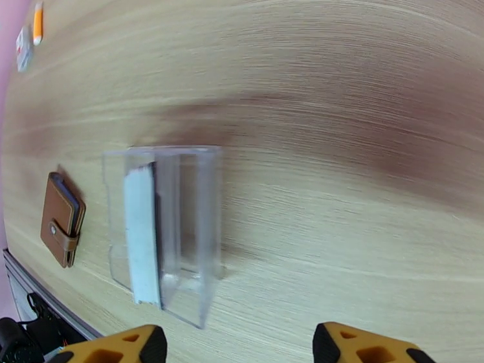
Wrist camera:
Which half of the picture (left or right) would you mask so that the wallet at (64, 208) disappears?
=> left
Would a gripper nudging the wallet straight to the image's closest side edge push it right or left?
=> left
